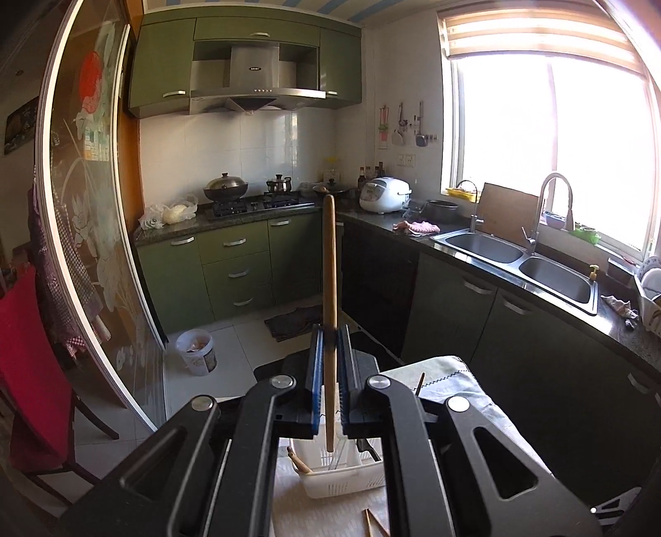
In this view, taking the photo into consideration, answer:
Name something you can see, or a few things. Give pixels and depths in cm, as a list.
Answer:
- long round light-wood chopstick (329, 289): 13.9 cm

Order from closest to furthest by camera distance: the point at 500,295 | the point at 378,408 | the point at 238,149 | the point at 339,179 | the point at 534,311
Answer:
1. the point at 378,408
2. the point at 534,311
3. the point at 500,295
4. the point at 238,149
5. the point at 339,179

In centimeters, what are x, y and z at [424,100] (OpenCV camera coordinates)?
(65.3, -115.8, 136.2)

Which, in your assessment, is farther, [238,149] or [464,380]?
[238,149]

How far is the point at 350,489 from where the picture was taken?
25.2cm

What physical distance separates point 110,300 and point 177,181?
48.41 inches

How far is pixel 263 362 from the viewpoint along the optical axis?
4.826ft

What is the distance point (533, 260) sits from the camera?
2.916 ft

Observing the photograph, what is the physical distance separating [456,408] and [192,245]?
1.61 m

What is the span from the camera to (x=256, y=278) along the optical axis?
1727mm

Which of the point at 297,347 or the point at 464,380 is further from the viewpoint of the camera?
the point at 297,347

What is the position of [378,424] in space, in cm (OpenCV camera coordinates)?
(1.6, 4.9, 7.0)

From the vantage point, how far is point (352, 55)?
5.012ft

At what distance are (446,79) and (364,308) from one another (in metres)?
1.64

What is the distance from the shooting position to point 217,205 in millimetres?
1680

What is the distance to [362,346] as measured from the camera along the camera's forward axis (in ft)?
5.10

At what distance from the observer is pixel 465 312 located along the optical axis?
0.92 metres

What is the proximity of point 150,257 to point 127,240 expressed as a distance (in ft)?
0.70
